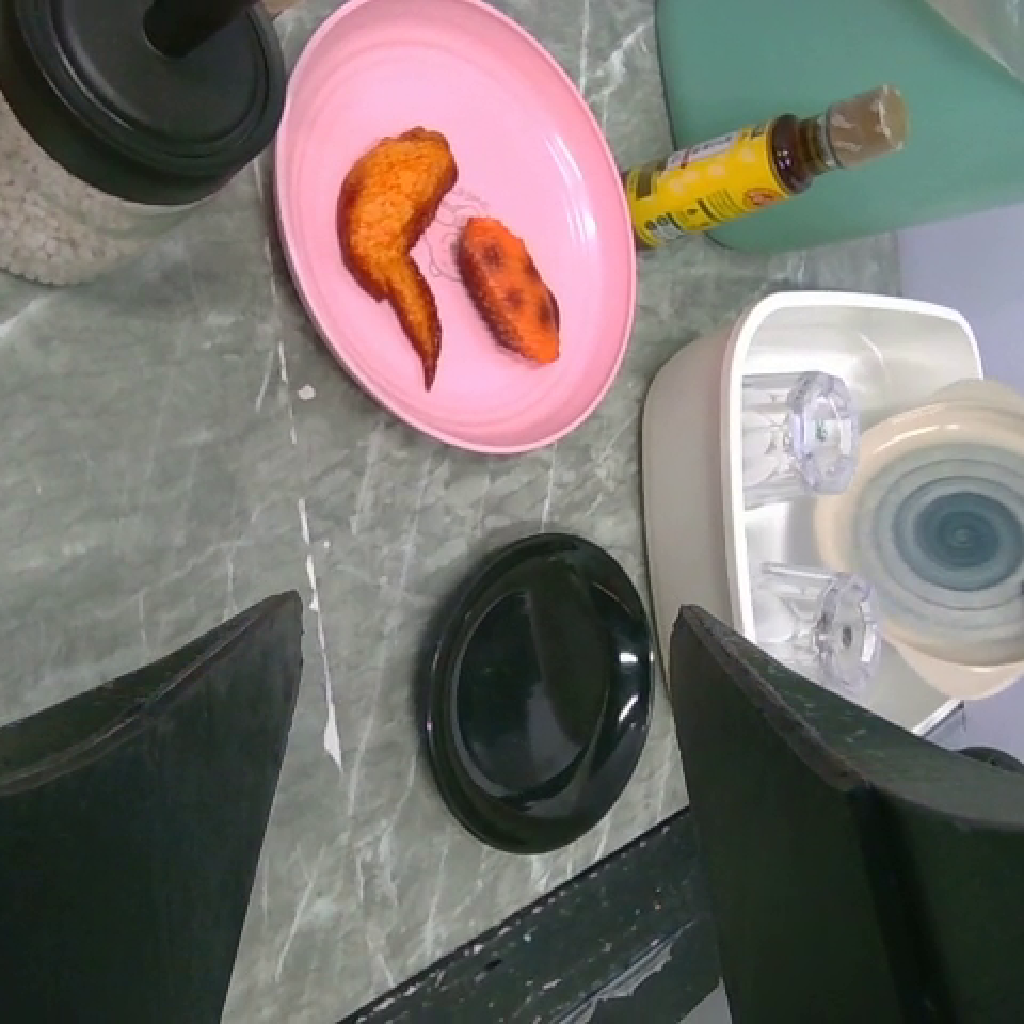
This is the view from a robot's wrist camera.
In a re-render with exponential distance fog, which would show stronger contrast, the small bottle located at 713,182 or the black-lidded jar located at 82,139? the black-lidded jar
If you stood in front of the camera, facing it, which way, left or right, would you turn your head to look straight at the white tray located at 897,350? left
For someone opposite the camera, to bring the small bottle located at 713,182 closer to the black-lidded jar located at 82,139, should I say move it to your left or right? right
